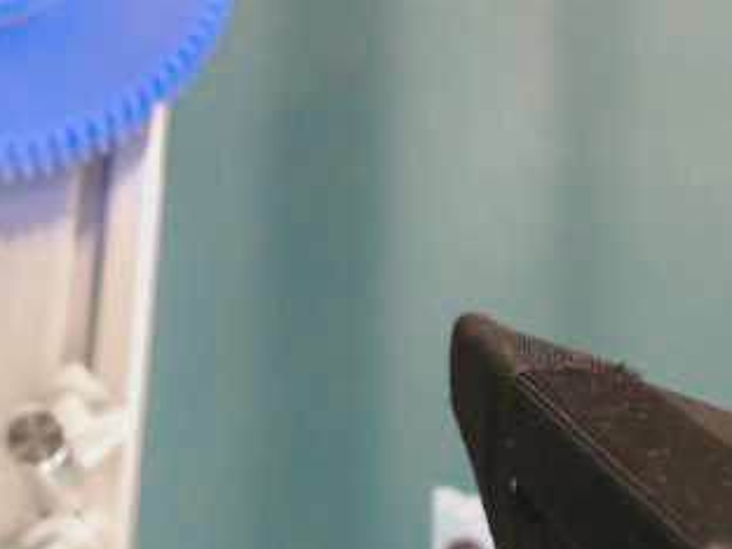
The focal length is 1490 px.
1. Which has the larger distance to the camera, the spot at pixel column 529, row 55 or the spot at pixel column 137, row 24?
the spot at pixel column 529, row 55
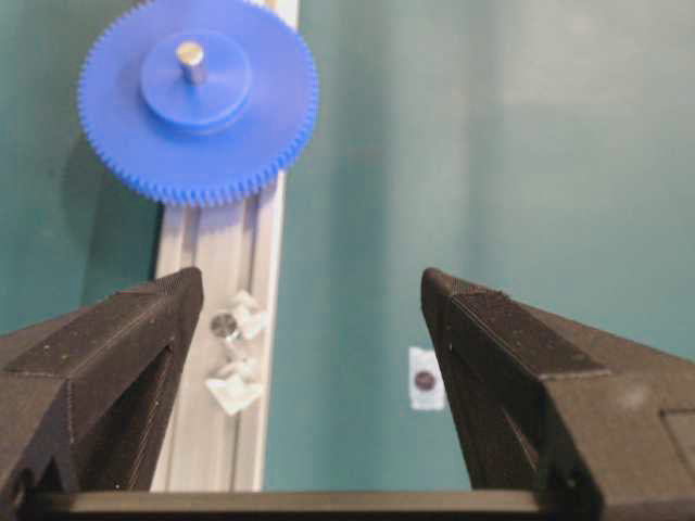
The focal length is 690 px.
2. Which has the larger distance to the camera, the small white tag at column 425, row 380 or the bench at column 522, row 131?
the bench
